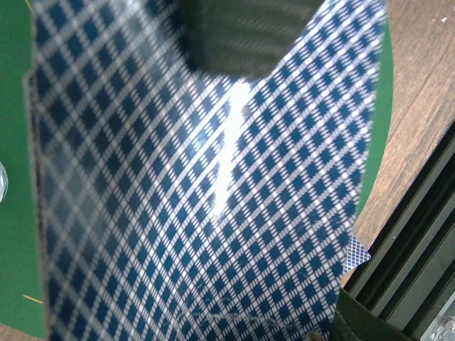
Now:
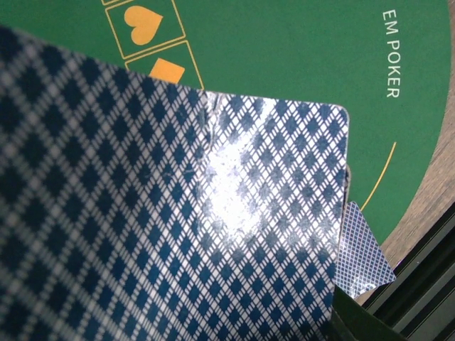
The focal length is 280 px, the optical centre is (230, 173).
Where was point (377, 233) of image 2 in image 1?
hidden
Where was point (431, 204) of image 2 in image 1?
[395, 180]
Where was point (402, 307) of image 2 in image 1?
[385, 283]
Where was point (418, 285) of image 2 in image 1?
[397, 259]
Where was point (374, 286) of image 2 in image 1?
[352, 267]
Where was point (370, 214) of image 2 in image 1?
hidden
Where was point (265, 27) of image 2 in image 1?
hidden
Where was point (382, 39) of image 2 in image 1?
hidden
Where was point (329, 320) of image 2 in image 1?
on the gripper
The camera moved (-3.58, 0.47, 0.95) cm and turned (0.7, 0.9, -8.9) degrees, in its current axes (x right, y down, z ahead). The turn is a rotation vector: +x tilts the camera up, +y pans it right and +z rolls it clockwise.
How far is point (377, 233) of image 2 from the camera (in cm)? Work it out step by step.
Same point in image 1: hidden, so can't triangulate
Depth by eye ≈ 25.0 cm
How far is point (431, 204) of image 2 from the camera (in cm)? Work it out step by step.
Same point in image 1: (395, 180)
Lens distortion: small
Corrected for the turn = (395, 180) rotated by (-0.7, -0.9, 8.9) degrees = (386, 208)
Shift in x = 386 - 431 = -45 px
Pixels from centre = 386 - 230 = 156 px
Depth = (focal length · move right - pixels from centre · move ahead) / shift = (280 · (-3.58) - 156 · 0.95) / (-45) = (-1002.4 - 148.2) / (-45) = -1150.6 / (-45) = 25.6 cm
